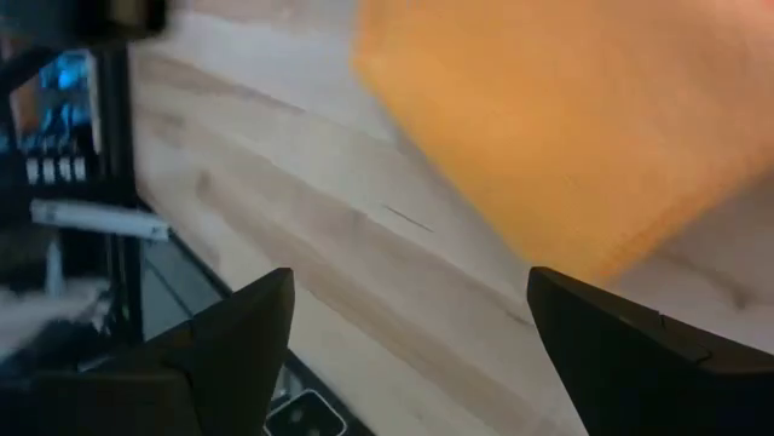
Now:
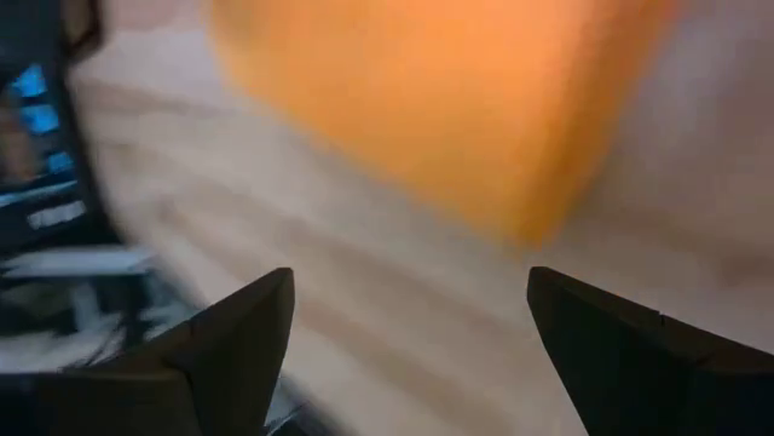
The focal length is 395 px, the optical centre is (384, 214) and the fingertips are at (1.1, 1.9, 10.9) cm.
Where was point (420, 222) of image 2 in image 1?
[482, 231]
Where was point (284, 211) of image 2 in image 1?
[343, 203]
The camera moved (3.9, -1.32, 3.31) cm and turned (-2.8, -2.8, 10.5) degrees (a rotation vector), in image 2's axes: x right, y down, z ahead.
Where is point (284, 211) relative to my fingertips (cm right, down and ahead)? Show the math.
Match in image 1: (343, 203)
Lens distortion: small
Without the rotation = (343, 203) rotated by (2.8, 2.8, -10.5) degrees = (359, 190)
Shift in x = 359 - 284 = 75 px
Pixels from centre = 359 - 384 = -25 px
Depth = (focal length * move right - pixels from centre * move ahead) / shift = (395 * 3.9 - (-25) * 3.31) / 75 = (1540.5 - (-82.75)) / 75 = 1623.25 / 75 = 21.6 cm
Right of the camera = (x - centre x) * depth / focal length = (284 - 384) * 21.6 / 395 = -5.5 cm
Down from the camera = (y - centre y) * depth / focal length = (211 - 214) * 21.6 / 395 = -0.2 cm
From the fingertips = (right, down, depth) - fingertips = (-5.5, -0.2, 21.6) - (1.1, 1.9, 10.9) = (-6.6, -2.1, 10.7) cm
Is that point where the fingertips would close? no
